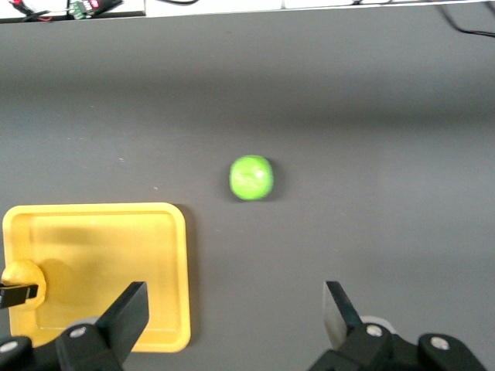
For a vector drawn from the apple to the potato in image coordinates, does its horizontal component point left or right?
left

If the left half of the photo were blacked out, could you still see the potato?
no

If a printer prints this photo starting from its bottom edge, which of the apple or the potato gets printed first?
the potato

